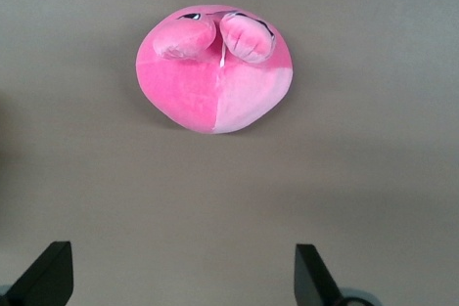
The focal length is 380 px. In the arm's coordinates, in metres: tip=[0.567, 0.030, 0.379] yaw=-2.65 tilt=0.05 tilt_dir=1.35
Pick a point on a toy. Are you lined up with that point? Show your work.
Toy: at (215, 67)
Going straight down, the gripper lands at: (208, 131)
Gap right in the picture ≈ 0.010 m
Gap up in the picture ≈ 0.074 m
Picture right, in the arm's axes = (cos(yaw), sin(yaw)) = (cos(-2.65), sin(-2.65)) = (-0.882, -0.472)
Picture up, in the arm's axes = (-sin(yaw), cos(yaw)) = (0.472, -0.882)
Move = gap right × picture right + gap up × picture up = 0.010 × (-0.882, -0.472) + 0.074 × (0.472, -0.882) = (0.026, -0.070) m
Target = tip + move = (0.567, 0.030) + (0.026, -0.070) = (0.593, -0.040) m
Distance to move = √(0.026² + (-0.070)²) = 0.075 m
Lined up (within 0.02 m)? 0.075 ≥ 0.02, so no
